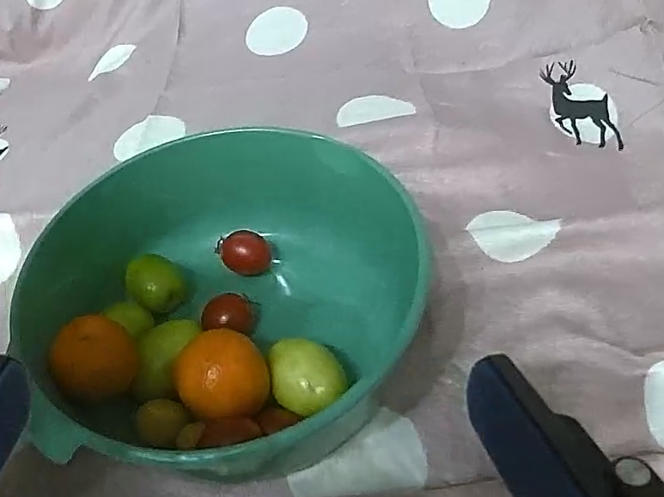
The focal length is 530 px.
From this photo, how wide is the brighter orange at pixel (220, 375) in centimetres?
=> 4.4
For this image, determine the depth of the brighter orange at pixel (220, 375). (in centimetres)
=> 22.5
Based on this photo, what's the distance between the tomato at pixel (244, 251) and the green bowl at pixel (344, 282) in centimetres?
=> 6.2
